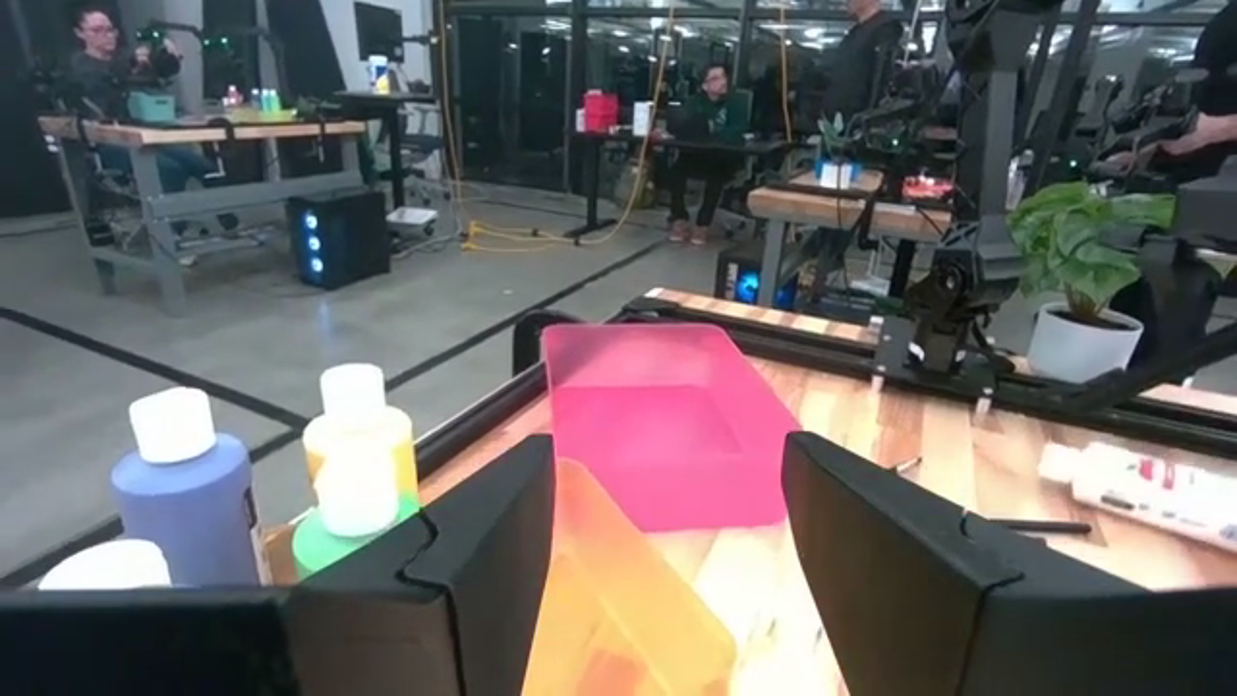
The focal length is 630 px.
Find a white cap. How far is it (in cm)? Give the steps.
Pixel: (169, 414)
Edges: (164, 390), (183, 461)
Apparent span = sqrt((183 - 164)**2 + (461 - 390)**2) = 73 px
Actual span ~ 3.1 cm
Distance from the camera = focal length * actual span / apparent span = 630 * 3.1 / 73 = 26.8 cm
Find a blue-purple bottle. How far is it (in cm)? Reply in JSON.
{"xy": [182, 482], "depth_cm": 25.8}
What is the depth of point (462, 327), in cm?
308.2
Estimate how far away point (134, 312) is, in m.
3.037
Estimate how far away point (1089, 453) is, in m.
0.552
